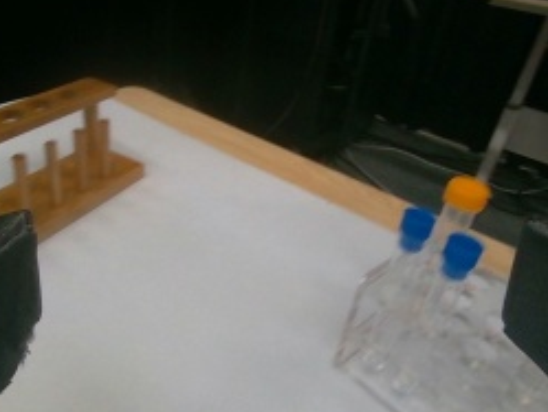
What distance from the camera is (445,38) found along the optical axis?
6.649 feet

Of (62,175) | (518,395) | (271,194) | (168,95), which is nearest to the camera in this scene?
(518,395)

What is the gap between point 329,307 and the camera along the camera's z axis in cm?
35.1

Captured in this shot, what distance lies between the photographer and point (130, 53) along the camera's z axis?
1568mm

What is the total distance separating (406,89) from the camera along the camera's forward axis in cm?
219.6

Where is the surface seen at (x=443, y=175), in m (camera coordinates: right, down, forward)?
(0.660, -0.122, 1.968)

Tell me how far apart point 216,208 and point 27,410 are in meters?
0.236

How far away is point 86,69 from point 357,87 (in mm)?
887

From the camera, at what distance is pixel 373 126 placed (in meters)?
2.275

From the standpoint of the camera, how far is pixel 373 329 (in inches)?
11.33

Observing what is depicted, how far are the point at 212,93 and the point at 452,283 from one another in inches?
59.59

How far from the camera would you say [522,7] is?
3.653ft

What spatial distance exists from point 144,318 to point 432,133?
6.994ft

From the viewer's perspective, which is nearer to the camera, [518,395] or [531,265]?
[531,265]

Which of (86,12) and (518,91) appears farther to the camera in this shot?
(518,91)

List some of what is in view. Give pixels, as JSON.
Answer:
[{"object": "clear rack", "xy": [463, 380]}]

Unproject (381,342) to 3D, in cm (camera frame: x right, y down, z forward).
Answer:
(6.1, 7.9, 28.5)

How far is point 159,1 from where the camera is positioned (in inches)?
60.93
